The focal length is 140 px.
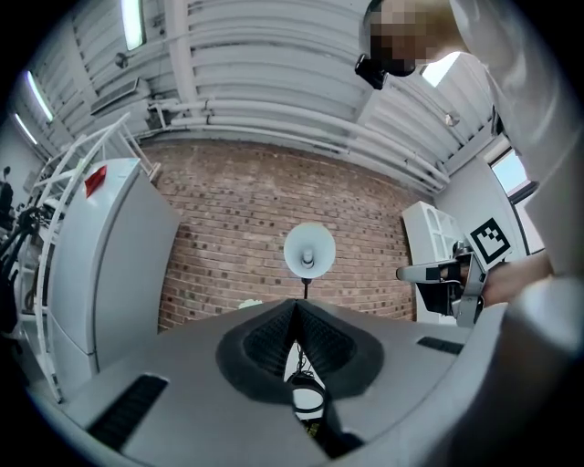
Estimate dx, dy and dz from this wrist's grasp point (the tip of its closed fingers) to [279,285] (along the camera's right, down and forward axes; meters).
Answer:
(-0.102, 0.313, 0.776)

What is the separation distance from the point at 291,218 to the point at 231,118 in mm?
1153

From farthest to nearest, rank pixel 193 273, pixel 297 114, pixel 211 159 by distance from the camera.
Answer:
pixel 211 159 → pixel 297 114 → pixel 193 273

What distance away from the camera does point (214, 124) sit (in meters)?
1.062

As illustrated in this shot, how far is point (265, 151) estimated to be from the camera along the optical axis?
1.305 meters

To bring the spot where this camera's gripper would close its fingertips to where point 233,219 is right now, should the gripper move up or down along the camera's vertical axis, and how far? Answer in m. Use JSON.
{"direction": "up", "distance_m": 0.146}

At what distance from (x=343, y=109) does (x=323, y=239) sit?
174.7 centimetres

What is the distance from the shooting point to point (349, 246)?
1.100 metres

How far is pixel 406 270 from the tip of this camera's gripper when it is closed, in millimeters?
192

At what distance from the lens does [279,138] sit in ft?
4.392

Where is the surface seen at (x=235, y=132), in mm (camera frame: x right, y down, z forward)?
(-630, -1083, 1247)

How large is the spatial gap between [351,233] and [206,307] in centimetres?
124.1

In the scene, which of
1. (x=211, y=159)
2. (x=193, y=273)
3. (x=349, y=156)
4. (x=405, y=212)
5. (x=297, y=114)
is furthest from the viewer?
(x=349, y=156)

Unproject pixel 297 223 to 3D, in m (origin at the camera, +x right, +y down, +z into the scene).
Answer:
(0.034, -0.062, 1.079)

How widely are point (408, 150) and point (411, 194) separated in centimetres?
71.1

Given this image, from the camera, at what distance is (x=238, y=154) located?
4.020ft

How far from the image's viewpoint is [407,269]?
7.20 inches

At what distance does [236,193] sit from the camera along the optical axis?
106.4 centimetres

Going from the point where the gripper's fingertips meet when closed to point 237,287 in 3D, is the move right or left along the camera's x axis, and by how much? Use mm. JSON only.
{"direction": "left", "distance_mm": 374}

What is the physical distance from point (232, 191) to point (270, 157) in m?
0.557

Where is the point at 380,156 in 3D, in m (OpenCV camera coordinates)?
(1.020, -0.892, 1.351)

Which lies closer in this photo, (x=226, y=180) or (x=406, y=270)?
(x=406, y=270)

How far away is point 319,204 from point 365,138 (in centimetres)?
95.8

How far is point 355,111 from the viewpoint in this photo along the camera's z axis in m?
1.220

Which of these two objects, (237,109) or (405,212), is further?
(405,212)

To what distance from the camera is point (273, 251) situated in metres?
0.961
